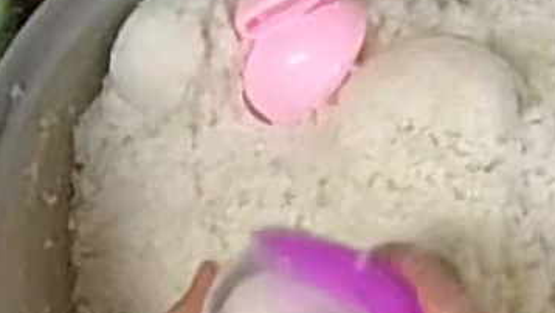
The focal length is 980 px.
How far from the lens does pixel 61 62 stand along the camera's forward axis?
60.3 centimetres

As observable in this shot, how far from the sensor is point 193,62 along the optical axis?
0.604m

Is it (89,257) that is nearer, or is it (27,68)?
(27,68)

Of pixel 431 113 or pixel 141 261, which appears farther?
pixel 141 261

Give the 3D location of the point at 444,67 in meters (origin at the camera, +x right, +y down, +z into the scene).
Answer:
(0.100, -0.053, 0.579)

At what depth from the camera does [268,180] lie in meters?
0.631

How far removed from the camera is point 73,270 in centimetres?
68.1

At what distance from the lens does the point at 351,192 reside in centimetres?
60.2

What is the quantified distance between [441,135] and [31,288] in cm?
26.2

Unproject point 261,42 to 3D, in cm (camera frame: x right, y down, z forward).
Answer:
(-1.0, -7.2, 61.5)

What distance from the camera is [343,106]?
0.593 m

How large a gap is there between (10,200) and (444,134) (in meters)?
0.255

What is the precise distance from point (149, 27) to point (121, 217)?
0.448 feet

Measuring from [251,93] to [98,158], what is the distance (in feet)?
0.373

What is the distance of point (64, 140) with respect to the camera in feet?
2.060

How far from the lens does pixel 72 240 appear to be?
67.5cm

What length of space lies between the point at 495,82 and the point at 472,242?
0.095m

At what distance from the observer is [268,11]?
0.604 metres

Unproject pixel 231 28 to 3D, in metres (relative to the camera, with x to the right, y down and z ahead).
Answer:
(-0.028, -0.080, 0.611)

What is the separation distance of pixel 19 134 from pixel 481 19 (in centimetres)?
30.5
